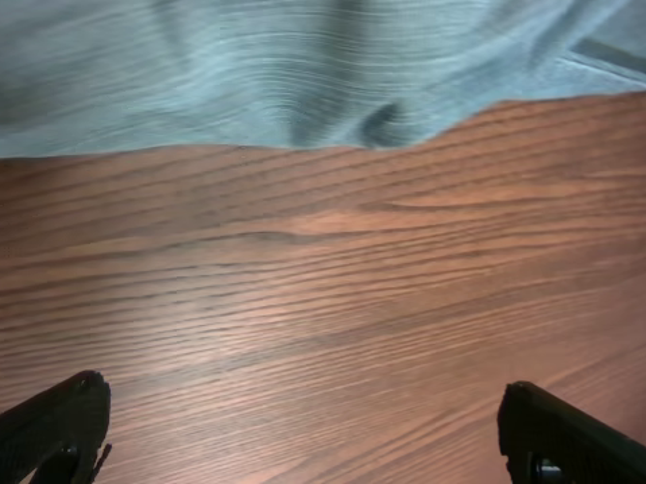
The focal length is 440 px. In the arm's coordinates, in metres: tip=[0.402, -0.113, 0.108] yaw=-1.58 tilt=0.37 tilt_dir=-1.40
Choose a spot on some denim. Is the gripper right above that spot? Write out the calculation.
Denim: pixel (16, 77)
Going straight down, the gripper lands at: (212, 223)
Gap right in the image: about -0.065 m
Gap up in the image: about 0.062 m
Image right, in the arm's axes = (cos(yaw), sin(yaw)) = (cos(-1.58), sin(-1.58)) = (-0.009, -1.000)
Image up, in the arm's axes = (-sin(yaw), cos(yaw)) = (1.000, -0.009)
Move = gap right * image right + gap up * image up = -0.065 * (-0.009, -1.000) + 0.062 * (1.000, -0.009) = (0.063, 0.064) m
Target = tip + move = (0.402, -0.113) + (0.063, 0.064) = (0.465, -0.049) m
Distance to move = sqrt(0.063^2 + 0.064^2) = 0.090 m
Lined up (within 0.02 m)? 0.090 >= 0.02, so no
